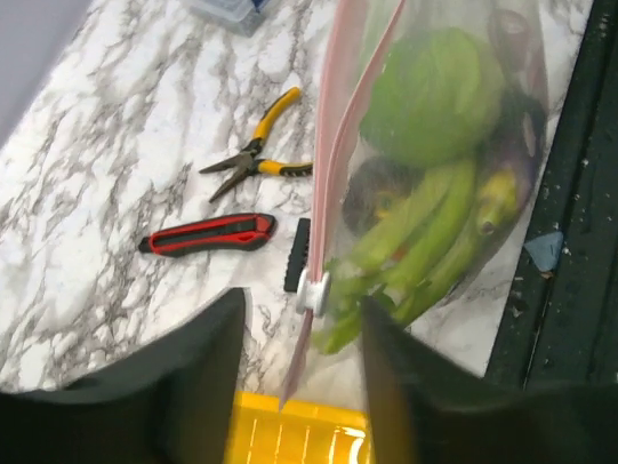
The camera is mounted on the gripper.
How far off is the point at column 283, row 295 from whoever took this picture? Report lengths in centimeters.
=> 44.3
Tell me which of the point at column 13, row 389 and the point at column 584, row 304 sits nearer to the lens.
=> point at column 584, row 304
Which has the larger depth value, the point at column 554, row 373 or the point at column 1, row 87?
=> point at column 1, row 87
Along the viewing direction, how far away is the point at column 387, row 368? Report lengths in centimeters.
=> 8.9
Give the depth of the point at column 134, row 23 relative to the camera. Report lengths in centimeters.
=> 67.8
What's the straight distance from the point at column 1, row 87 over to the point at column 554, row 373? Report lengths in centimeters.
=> 78.3
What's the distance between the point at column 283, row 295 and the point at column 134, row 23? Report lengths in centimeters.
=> 49.9
